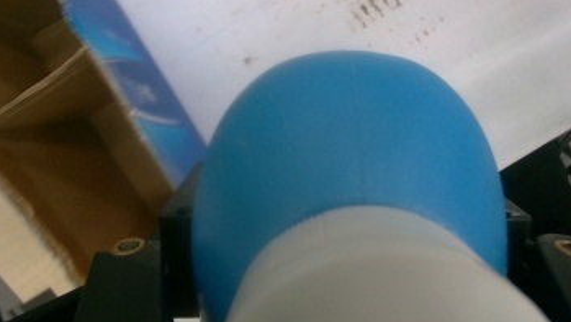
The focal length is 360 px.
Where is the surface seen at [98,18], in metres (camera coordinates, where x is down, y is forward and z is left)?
(-0.106, 0.267, 0.139)

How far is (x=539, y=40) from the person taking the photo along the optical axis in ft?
1.277

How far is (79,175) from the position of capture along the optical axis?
0.312 meters

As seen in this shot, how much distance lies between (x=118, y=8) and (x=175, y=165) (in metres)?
0.198

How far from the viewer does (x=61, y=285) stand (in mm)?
432

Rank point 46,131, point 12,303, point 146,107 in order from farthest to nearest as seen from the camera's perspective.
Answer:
point 12,303, point 46,131, point 146,107

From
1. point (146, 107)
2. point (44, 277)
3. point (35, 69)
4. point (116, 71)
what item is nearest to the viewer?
point (116, 71)

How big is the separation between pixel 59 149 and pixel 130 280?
285 millimetres

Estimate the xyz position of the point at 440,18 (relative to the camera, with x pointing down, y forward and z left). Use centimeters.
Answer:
(-15.4, 38.3, -16.8)

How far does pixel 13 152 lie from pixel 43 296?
0.271 metres

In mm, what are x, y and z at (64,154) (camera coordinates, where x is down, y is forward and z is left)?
(-6, 309, 191)

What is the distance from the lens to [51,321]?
0.077 m

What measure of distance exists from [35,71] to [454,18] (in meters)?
0.433

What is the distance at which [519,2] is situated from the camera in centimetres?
38.2

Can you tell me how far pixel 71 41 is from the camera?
14.49 inches

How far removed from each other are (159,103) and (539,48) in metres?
0.406

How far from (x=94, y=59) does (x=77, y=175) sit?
13.5cm

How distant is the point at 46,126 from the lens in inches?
11.98

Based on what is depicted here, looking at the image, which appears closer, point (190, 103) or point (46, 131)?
point (46, 131)

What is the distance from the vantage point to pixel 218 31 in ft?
1.228

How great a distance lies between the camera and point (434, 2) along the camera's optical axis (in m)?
0.380

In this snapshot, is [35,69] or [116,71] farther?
[35,69]

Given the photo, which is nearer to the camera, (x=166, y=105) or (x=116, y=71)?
(x=116, y=71)
